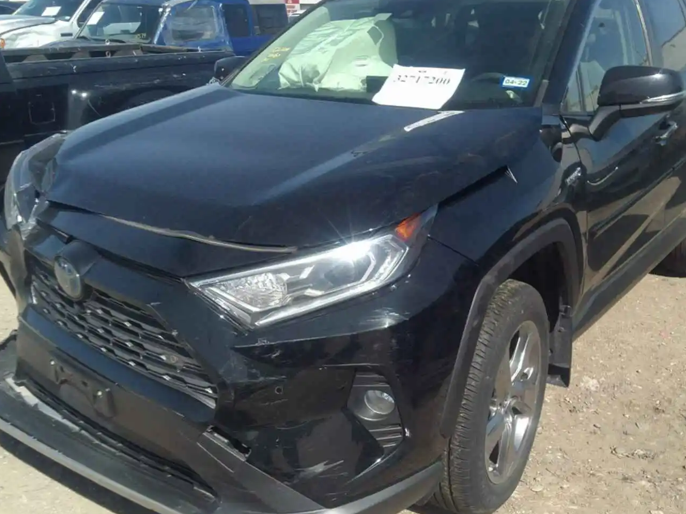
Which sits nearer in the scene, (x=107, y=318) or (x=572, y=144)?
(x=107, y=318)

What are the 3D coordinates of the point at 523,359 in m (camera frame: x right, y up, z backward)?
(0.65, -0.37, -2.81)

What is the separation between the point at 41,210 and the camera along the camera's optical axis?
103 inches

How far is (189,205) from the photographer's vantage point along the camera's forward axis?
230 cm

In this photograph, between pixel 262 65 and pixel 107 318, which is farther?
pixel 262 65

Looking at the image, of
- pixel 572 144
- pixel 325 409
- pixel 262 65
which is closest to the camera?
pixel 325 409

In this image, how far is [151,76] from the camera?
21.1 ft

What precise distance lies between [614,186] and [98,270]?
2.07 m

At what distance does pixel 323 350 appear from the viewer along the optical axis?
6.81ft

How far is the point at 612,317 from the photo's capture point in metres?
4.65

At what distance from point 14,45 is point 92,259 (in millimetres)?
10957

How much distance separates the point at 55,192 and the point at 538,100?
1.74 m

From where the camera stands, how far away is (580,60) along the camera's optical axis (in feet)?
10.3

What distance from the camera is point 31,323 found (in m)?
2.62

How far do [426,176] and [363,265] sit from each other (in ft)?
1.26

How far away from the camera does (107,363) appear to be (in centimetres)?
236

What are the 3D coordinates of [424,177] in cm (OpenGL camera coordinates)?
(24, 24, -234)

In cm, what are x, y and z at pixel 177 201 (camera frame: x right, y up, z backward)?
(-48, 16, -233)

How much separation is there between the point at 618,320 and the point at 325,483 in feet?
9.78

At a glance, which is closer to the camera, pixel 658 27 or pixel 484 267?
pixel 484 267

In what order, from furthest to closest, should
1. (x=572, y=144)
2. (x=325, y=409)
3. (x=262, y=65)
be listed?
(x=262, y=65), (x=572, y=144), (x=325, y=409)

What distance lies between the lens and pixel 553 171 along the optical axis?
2767mm

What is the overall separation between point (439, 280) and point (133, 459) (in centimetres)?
106
